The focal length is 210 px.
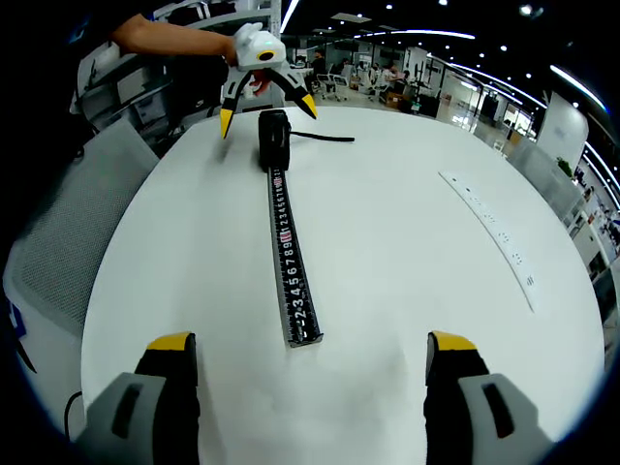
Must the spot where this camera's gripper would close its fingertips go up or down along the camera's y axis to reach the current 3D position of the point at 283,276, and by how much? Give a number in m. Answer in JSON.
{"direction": "up", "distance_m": 0.031}

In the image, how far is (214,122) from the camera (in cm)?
49.3

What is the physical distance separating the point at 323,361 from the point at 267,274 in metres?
0.09

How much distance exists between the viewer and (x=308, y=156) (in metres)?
0.33

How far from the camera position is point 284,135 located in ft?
0.84

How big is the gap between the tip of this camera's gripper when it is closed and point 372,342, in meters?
0.05

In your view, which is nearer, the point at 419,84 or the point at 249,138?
the point at 249,138

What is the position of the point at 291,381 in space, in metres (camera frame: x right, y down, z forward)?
(-0.017, 0.105, 0.126)

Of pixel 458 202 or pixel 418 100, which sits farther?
pixel 418 100

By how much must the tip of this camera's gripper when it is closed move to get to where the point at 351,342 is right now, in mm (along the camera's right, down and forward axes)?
(26, 20, 22)

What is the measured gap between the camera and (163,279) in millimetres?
172

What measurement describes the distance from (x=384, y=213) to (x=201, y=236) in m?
0.22

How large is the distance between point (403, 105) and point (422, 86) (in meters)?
0.91

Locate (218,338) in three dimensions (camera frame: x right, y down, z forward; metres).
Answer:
(-0.079, 0.082, 0.143)

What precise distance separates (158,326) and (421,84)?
5.60m

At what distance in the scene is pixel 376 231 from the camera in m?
0.22

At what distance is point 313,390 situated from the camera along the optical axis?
0.399ft

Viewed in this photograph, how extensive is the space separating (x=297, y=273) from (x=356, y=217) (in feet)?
0.35

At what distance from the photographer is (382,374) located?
129 millimetres

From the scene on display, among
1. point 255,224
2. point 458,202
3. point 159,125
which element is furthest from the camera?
point 159,125

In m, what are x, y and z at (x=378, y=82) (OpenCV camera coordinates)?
(1.538, -3.737, 3.644)

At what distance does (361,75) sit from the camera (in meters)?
3.75

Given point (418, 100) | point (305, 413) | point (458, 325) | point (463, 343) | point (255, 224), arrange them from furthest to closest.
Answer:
point (418, 100) > point (255, 224) > point (458, 325) > point (305, 413) > point (463, 343)

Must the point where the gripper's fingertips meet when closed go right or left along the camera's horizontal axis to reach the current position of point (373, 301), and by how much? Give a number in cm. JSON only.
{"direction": "right", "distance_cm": 4.9}

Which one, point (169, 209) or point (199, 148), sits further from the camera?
point (199, 148)

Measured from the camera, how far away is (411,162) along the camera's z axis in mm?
343

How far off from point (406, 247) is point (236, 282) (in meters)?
0.18
